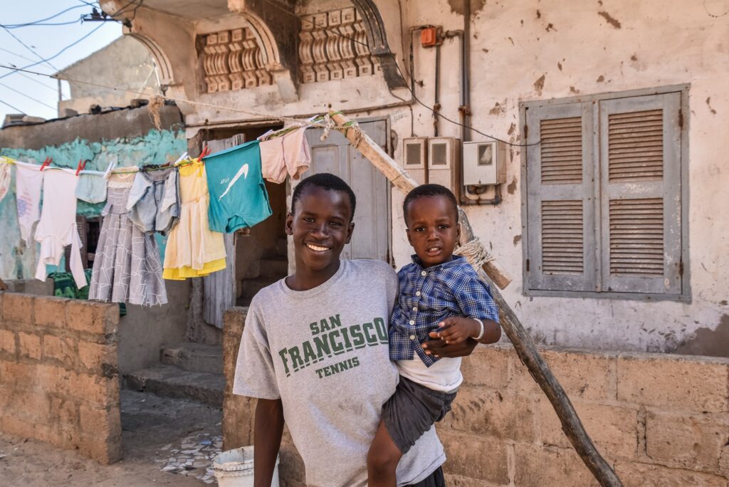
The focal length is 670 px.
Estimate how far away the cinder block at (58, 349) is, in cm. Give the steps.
Endpoints: (43, 352), (76, 352)
True span ~ 27.3 cm
Span in pixels = 76 - 43 = 33 px
Depth = focal length * true span / span in pixels = 670 * 27.3 / 33 = 554.3 cm
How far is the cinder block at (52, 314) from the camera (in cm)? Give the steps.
Endpoints: (33, 311), (67, 311)
True span ~ 27.4 cm
Span in pixels = 67 - 33 = 34 px
Depth = focal length * true span / span in pixels = 670 * 27.4 / 34 = 539.9 cm
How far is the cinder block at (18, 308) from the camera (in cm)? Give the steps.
Endpoints: (0, 307), (33, 307)
True span ~ 29.0 cm
Span in pixels = 33 - 0 = 33 px
Depth = focal length * true span / span in pixels = 670 * 29.0 / 33 = 588.8 cm
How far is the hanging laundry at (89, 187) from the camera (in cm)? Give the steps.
Endpoints: (91, 171), (91, 203)
True span ~ 27.0 cm
Span in pixels = 203 - 171 = 32 px
Depth = focal length * true span / span in pixels = 670 * 27.0 / 32 = 565.3 cm
